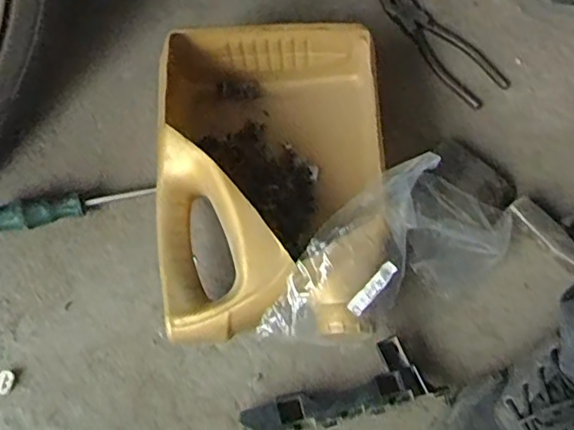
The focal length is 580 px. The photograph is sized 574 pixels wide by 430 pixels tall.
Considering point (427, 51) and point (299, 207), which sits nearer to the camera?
point (299, 207)

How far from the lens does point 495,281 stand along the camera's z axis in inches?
22.84

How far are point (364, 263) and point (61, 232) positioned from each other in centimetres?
31.7

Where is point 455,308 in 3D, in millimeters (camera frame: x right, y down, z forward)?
(158, 88, 548)

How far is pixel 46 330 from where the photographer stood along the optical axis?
0.57m

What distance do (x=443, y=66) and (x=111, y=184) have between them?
1.256ft

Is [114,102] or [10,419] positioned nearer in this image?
[10,419]

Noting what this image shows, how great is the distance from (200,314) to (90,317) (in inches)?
5.88

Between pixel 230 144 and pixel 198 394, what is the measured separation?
251mm

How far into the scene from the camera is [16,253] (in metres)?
0.59

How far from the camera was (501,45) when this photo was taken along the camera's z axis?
2.131 feet

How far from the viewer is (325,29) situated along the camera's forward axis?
549 millimetres

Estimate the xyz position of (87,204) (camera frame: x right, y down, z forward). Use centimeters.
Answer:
(-20.4, -1.1, 59.6)

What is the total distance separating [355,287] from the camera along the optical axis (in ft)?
1.55

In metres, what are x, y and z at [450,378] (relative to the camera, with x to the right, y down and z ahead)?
(0.146, 0.145, 0.519)

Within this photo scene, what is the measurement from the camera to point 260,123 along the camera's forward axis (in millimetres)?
624

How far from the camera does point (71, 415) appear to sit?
53.9 cm

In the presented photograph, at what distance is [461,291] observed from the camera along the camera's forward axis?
0.55 metres

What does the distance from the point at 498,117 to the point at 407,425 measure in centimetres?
32.9

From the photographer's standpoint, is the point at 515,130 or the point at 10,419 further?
the point at 515,130

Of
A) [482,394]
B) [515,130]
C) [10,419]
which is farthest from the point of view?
[515,130]

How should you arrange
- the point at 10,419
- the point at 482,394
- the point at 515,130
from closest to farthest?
1. the point at 482,394
2. the point at 10,419
3. the point at 515,130

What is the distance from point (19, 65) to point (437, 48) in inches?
17.24
